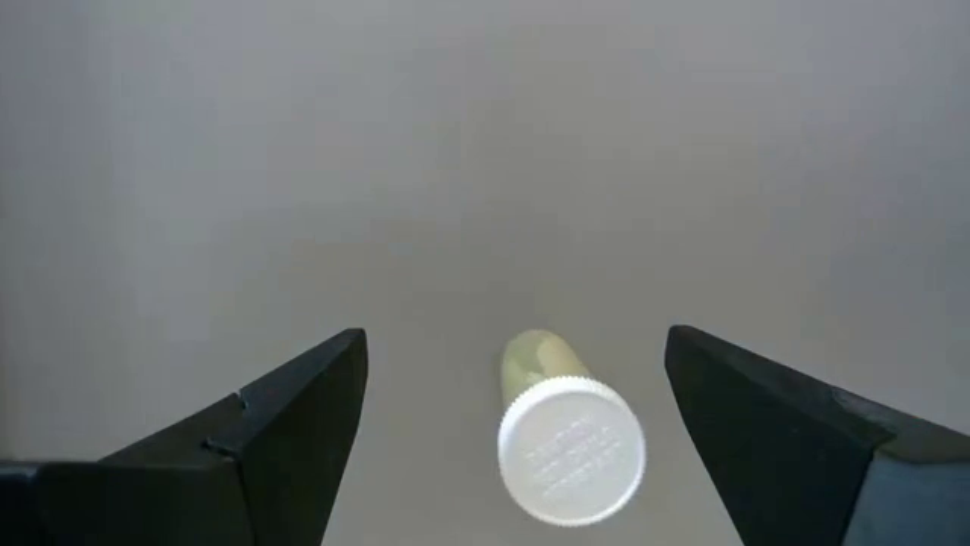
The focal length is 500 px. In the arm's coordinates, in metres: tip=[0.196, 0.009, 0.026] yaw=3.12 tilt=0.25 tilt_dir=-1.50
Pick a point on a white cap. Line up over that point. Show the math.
White cap: pixel (570, 433)
Going straight down, the gripper lands at: (526, 355)
Gap right in the picture ≈ 0.005 m
Gap up in the picture ≈ -0.007 m
Picture right, in the arm's axes = (cos(yaw), sin(yaw)) = (cos(3.12), sin(3.12)) = (-1.000, 0.022)
Picture up, in the arm's axes = (-sin(yaw), cos(yaw)) = (-0.022, -1.000)
Move = gap right × picture right + gap up × picture up = 0.005 × (-1.000, 0.022) + (-0.007) × (-0.022, -1.000) = (-0.005, 0.007) m
Goal = tip + move = (0.196, 0.009) + (-0.005, 0.007) = (0.191, 0.016) m
Distance to move = √((-0.005)² + 0.007²) = 0.009 m
Already lined up (within 0.02 m)? 0.009 < 0.02, so yes
